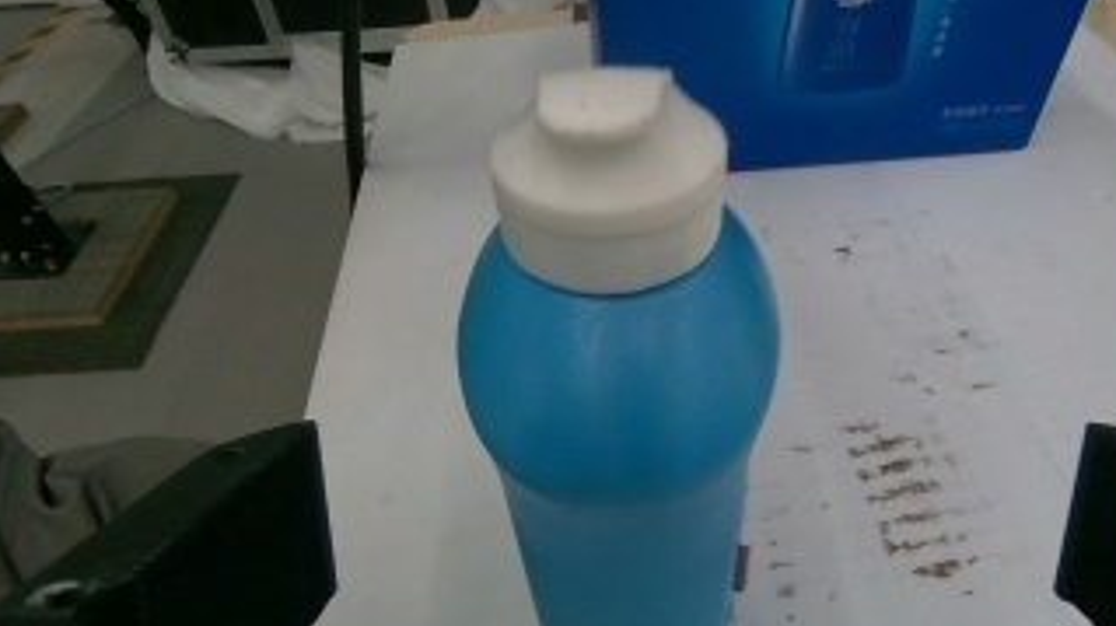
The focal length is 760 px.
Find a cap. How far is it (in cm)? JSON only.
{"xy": [610, 166], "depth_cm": 9.2}
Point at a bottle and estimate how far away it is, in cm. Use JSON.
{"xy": [620, 309], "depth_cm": 10.3}
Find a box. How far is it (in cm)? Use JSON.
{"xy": [841, 71], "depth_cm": 39.3}
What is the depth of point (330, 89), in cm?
177.1
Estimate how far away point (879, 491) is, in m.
0.29
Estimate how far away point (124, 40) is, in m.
2.17
